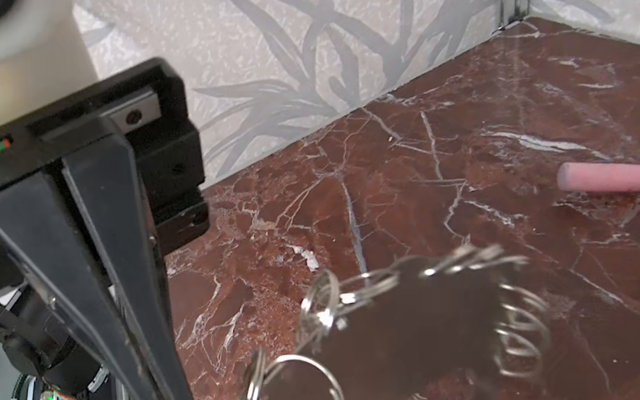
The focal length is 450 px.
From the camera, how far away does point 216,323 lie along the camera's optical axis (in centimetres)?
49.3

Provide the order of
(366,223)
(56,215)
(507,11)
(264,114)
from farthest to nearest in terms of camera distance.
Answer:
(507,11) → (264,114) → (366,223) → (56,215)

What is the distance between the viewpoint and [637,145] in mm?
566

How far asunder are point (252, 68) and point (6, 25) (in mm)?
663

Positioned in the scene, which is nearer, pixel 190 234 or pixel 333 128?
pixel 190 234

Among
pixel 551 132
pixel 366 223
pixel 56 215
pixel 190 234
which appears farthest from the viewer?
pixel 551 132

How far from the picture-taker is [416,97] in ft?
2.376

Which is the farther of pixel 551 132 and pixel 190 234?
pixel 551 132

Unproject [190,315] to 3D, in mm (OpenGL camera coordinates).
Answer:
(-153, -129, -507)

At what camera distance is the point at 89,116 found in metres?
0.132

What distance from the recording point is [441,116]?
0.675 metres

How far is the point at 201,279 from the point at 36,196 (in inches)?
17.90

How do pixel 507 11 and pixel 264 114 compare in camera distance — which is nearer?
pixel 264 114

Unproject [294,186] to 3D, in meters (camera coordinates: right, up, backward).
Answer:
(-0.042, 0.017, -0.638)

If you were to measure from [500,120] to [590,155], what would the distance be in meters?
0.105

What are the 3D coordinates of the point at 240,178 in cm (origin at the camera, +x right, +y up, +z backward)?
(-12.5, 3.0, -68.3)

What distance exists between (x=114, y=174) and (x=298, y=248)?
17.18 inches

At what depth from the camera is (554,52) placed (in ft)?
2.368

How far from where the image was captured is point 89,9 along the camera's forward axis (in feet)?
1.870

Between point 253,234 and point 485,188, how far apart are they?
0.263 metres

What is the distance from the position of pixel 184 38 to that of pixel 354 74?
0.294 m

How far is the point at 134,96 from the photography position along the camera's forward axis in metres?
0.143

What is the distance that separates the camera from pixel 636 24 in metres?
0.723
